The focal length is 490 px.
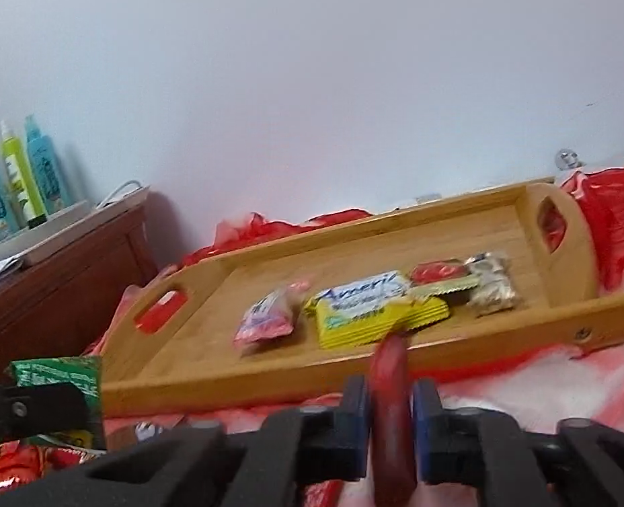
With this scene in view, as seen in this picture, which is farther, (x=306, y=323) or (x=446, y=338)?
(x=306, y=323)

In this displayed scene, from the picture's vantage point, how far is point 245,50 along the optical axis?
0.712 meters

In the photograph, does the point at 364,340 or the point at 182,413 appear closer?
the point at 364,340

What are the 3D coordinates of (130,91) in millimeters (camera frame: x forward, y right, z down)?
(786, -315, -271)

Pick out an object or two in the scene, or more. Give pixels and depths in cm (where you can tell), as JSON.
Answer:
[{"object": "pink packet", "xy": [266, 319], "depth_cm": 33.4}, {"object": "red sausage-shaped snack", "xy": [391, 428], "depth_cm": 11.8}, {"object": "bamboo tray", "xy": [236, 368]}, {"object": "small gold packet", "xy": [491, 284], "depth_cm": 27.9}, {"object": "yellow packet", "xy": [374, 310], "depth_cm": 28.9}, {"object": "green packet", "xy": [61, 374]}]

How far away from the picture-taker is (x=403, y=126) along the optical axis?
2.275 feet

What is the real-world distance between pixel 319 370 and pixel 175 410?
0.111 metres

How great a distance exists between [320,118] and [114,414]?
0.524 meters

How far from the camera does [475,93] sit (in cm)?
64.9

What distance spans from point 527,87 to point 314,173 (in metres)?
0.337

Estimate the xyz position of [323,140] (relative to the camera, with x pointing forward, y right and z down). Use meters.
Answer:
(0.732, 0.015, -0.167)

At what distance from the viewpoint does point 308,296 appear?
0.404 meters

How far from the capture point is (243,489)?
68mm

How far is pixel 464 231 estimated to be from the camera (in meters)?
0.419

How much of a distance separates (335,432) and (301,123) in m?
0.674

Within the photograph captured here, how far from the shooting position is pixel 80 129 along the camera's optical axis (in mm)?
839

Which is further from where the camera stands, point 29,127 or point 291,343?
point 29,127

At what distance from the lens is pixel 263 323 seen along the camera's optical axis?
33.4 cm
